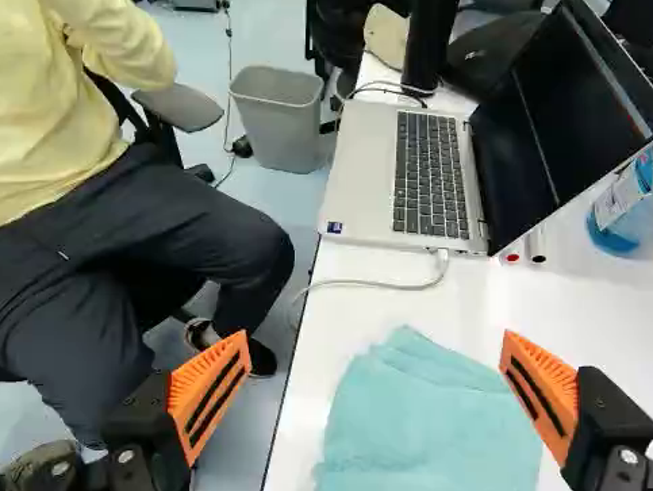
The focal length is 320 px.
closer one? the open laptop located at column 433, row 173 / the spray bottle located at column 649, row 195
A. the spray bottle
B. the open laptop
A. the spray bottle
What is the depth value of the spread green towel located at column 419, row 474?
A. 436 mm
B. 241 mm
B. 241 mm
What's the difference between how far the surface at column 488, row 233 is and how far the white table located at column 599, row 351 is from the camera?
A. 90 mm
B. 43 mm
A. 90 mm
